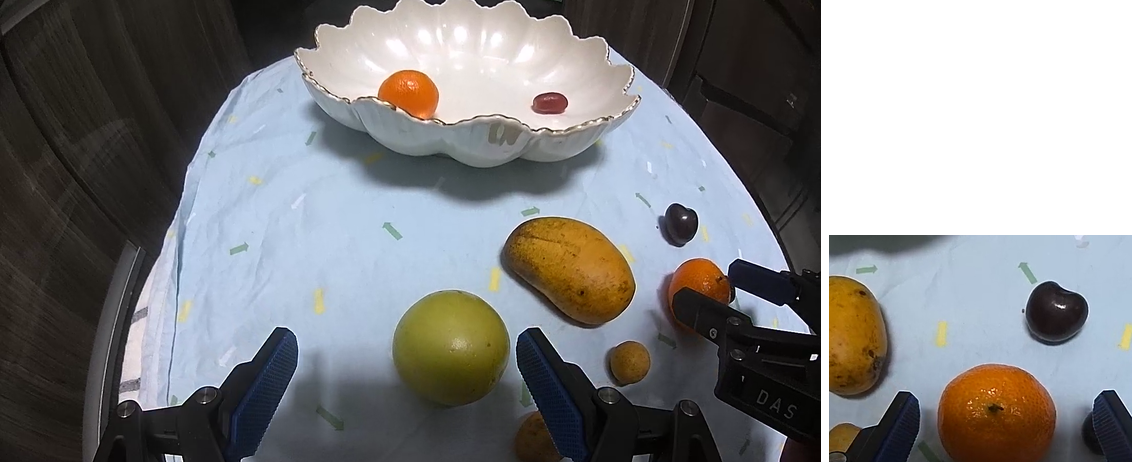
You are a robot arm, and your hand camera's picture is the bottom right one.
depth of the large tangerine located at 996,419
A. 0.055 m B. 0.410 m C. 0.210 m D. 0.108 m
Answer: D. 0.108 m
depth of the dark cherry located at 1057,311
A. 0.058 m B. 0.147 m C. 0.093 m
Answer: B. 0.147 m
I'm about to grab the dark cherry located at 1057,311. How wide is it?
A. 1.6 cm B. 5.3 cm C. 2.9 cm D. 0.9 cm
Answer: C. 2.9 cm
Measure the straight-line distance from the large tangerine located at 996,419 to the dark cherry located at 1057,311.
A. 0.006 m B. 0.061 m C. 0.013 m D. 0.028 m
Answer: B. 0.061 m
